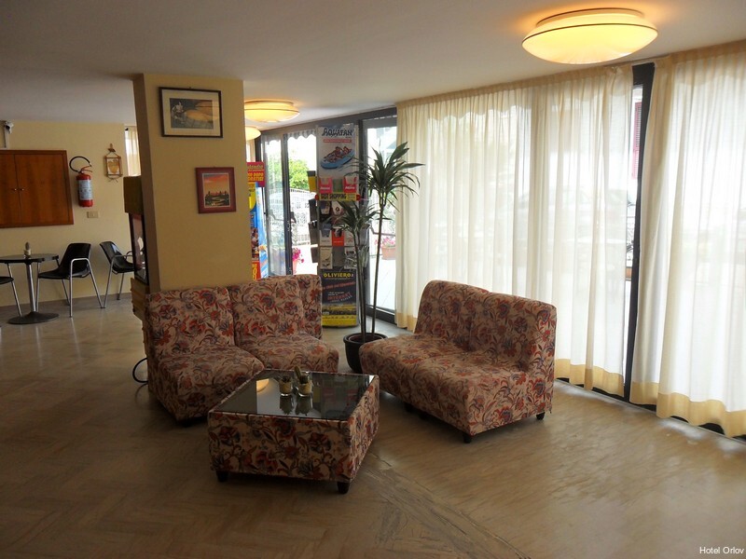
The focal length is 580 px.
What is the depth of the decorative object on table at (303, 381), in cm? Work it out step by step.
Edges: (298, 366), (302, 396)
Actual size: about 16.4 cm
Size in the image = sqrt((302 - 298)^2 + (396 - 366)^2) = 30 px
Depth = focal length * actual size / size in the image = 580 * 16.4 / 30 = 317.1 cm
